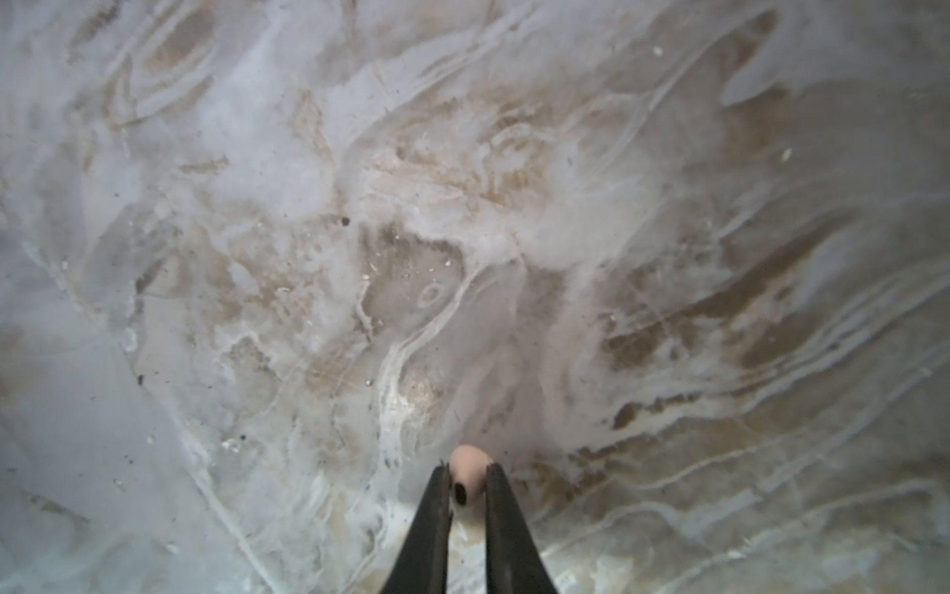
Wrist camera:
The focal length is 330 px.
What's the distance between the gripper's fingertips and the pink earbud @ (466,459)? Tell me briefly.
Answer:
That's about 0.9 cm.
